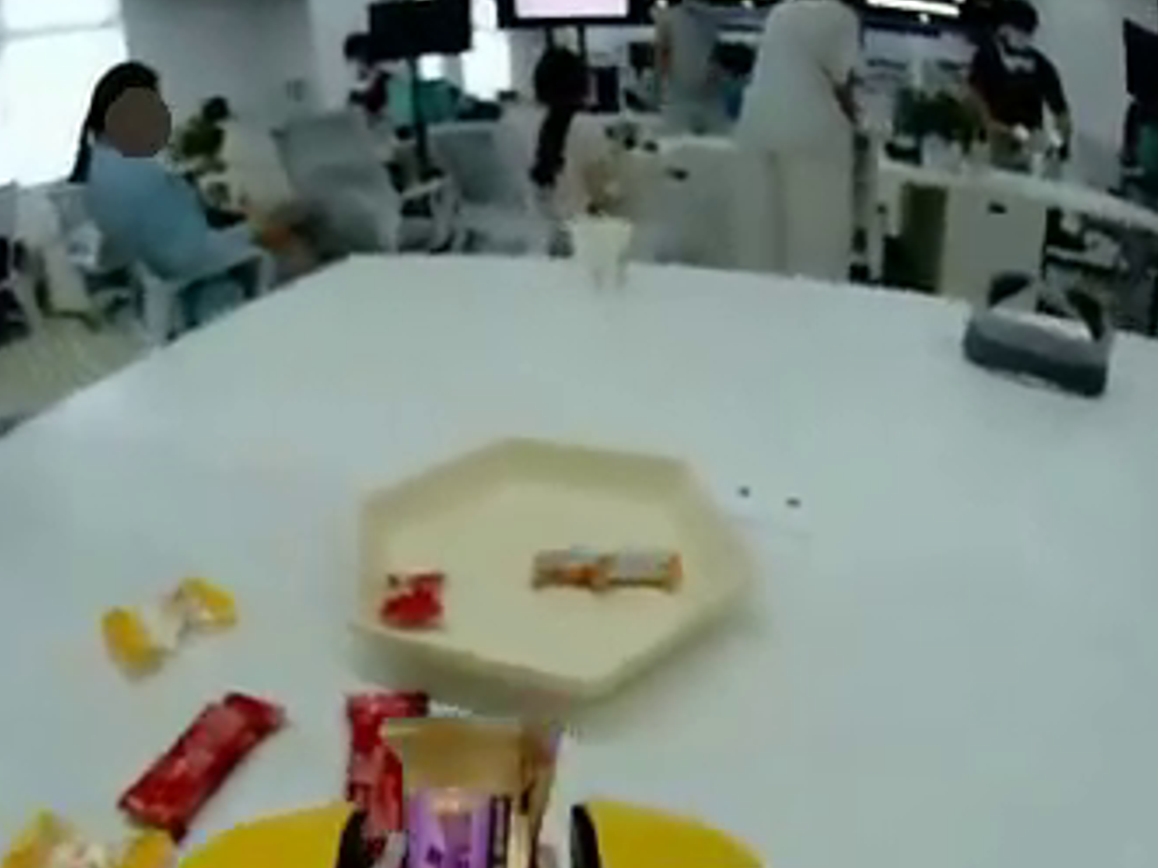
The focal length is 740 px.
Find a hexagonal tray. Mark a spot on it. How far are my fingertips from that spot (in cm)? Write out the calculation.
Where the fingertips would meet: at (532, 766), depth: about 12.8 cm
Hexagonal tray: at (477, 516), depth: about 45.4 cm
Ahead = object depth - fingertip depth = 45.4 - 12.8 = 32.6 cm
Right of the fingertips: about -0.7 cm
Down from the fingertips: about -2.4 cm
Straight-line distance = sqrt(ahead^2 + right^2 + down^2) = sqrt(32.6^2 + (-0.7)^2 + (-2.4)^2) = 32.7 cm
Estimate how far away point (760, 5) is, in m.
4.953
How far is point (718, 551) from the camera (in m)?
0.378
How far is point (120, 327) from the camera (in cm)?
385.2
